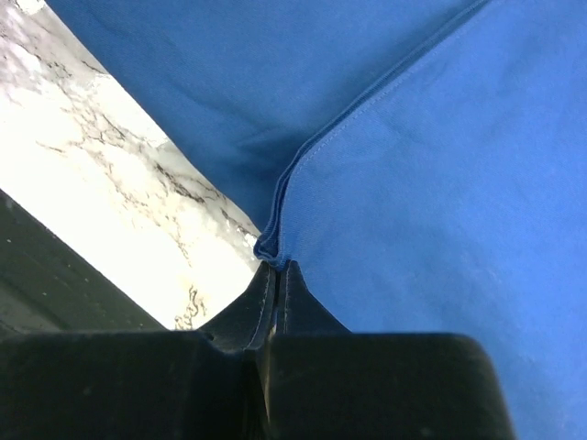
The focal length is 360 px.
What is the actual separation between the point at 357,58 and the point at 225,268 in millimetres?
131

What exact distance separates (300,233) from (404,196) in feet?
0.176

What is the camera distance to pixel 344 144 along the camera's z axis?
0.542 feet

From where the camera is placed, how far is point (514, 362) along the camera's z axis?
20.9 centimetres

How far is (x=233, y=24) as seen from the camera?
15.0 centimetres

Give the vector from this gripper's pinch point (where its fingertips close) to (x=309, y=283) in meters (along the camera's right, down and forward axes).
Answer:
(0.013, 0.013, 0.044)

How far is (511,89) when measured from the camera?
0.517 ft

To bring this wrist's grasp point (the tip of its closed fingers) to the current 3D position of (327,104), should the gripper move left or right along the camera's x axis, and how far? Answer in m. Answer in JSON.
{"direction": "right", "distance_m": 0.020}

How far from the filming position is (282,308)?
0.311ft

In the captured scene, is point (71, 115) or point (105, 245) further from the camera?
point (105, 245)

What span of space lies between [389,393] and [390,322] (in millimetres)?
185

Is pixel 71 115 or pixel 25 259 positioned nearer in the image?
pixel 71 115

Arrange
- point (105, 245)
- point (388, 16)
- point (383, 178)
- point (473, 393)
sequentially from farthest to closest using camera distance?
point (105, 245) > point (383, 178) > point (388, 16) > point (473, 393)

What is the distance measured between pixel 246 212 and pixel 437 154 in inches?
3.87

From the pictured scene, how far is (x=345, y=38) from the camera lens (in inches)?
6.05

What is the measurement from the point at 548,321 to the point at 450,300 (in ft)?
0.189

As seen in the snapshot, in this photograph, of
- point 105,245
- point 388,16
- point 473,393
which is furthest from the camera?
point 105,245

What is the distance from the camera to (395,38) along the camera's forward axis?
6.05 inches

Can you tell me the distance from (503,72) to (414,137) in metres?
0.046

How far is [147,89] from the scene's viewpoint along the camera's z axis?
0.530 ft

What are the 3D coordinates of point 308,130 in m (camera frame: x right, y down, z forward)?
(0.006, -0.042, 0.166)

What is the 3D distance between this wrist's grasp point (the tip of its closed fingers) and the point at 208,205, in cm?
6.7

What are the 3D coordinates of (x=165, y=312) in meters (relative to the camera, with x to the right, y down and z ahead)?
(-0.078, 0.054, 0.214)

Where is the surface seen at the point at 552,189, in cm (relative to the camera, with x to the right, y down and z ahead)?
(12.3, -1.6, 17.1)

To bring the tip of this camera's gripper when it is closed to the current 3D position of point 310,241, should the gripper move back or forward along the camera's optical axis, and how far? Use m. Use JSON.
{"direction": "forward", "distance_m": 0.034}

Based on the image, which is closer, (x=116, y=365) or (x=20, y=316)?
(x=116, y=365)

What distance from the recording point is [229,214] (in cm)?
19.8
